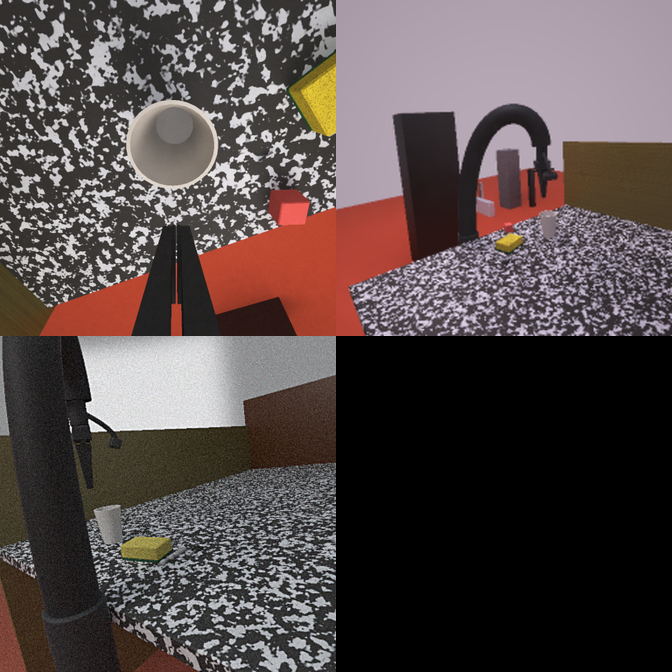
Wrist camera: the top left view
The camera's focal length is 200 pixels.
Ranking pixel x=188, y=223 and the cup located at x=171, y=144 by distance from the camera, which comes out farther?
Pixel x=188, y=223.
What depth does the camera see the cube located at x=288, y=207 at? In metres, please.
Around 0.246 m.
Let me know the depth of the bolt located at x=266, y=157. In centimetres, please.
Around 25.3 cm.
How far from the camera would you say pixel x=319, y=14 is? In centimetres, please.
Around 20.0 cm.
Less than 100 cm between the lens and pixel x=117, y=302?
No.
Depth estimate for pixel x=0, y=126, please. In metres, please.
Around 0.261 m.
